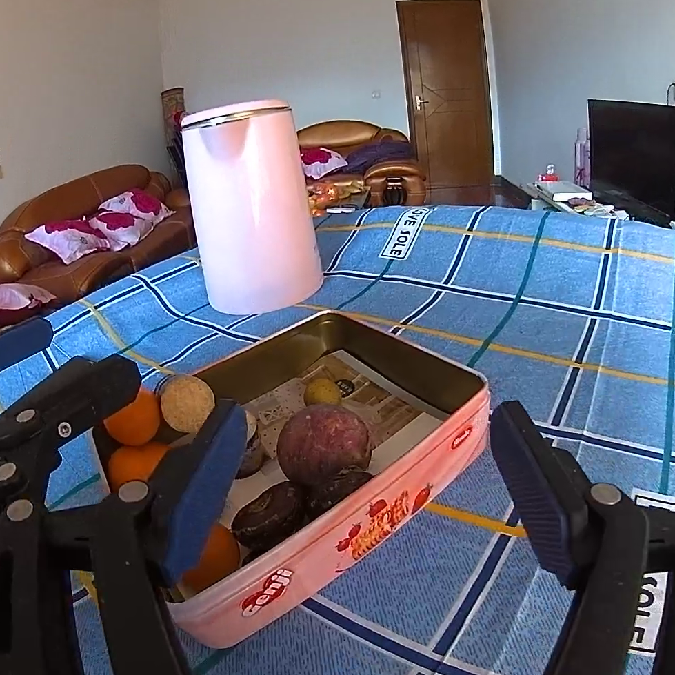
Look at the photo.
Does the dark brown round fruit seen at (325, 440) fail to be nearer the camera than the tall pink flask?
No
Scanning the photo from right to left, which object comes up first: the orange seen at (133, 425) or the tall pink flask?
The tall pink flask
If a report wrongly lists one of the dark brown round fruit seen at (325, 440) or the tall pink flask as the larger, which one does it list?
The dark brown round fruit
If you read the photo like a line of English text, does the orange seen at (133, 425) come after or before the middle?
Before
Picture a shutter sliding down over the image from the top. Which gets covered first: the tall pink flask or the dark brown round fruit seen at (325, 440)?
The tall pink flask
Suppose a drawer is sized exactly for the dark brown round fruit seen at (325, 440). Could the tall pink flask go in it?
No
